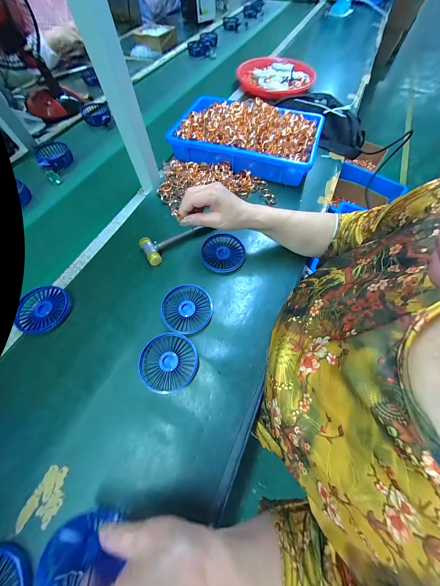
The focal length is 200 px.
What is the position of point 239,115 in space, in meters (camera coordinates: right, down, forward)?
(0.047, -0.414, 0.455)

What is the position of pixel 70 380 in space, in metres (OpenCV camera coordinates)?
(-0.235, 0.137, 0.306)

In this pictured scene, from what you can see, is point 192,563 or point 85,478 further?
point 85,478

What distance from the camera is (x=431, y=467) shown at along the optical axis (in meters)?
0.116

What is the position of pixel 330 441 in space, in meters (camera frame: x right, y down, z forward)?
(0.101, 0.137, 0.180)

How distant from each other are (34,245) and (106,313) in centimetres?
33.4

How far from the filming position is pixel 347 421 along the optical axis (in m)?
0.170

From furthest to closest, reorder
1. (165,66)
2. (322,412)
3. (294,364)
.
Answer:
(165,66), (294,364), (322,412)

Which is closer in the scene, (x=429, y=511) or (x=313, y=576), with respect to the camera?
(x=429, y=511)

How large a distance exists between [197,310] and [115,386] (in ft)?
0.569

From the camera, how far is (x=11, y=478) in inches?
10.08

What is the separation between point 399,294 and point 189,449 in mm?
311

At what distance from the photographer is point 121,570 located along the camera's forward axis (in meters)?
0.173

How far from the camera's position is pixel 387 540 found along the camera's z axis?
12.5 centimetres

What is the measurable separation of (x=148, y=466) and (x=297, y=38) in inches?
68.66

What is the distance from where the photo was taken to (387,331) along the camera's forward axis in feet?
0.513

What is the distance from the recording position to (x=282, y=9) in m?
1.196

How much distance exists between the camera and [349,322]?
0.197m

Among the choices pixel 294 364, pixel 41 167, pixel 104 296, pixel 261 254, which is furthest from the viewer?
pixel 41 167

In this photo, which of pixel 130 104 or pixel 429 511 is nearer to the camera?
pixel 429 511

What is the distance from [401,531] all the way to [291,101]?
2.740 feet

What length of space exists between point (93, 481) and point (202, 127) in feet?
2.272

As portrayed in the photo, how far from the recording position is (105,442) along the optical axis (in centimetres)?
27.3
